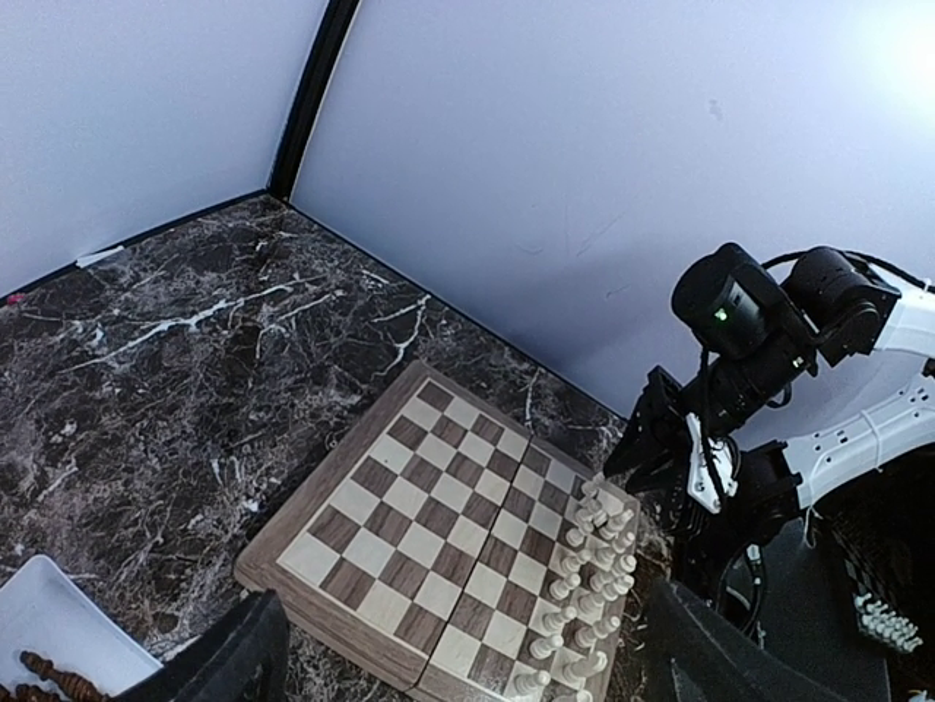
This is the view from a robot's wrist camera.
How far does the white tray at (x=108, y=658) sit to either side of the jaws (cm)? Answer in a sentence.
The off-center distance of the white tray at (x=108, y=658) from the gripper centerline is 21.4 cm left.
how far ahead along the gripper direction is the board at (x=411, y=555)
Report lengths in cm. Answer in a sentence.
The forward distance from the fingertips along the approach axis to the board at (x=411, y=555) is 19.6 cm.
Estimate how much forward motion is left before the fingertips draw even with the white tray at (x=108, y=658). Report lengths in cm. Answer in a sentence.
To be level with the white tray at (x=108, y=658), the gripper must still advance 5.7 cm.
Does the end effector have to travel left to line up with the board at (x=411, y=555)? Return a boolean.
True
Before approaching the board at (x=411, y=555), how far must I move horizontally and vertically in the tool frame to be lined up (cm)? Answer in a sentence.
Aligning the claw with the board at (x=411, y=555) in the gripper's own frame takes 3.6 cm left and 19.1 cm down.
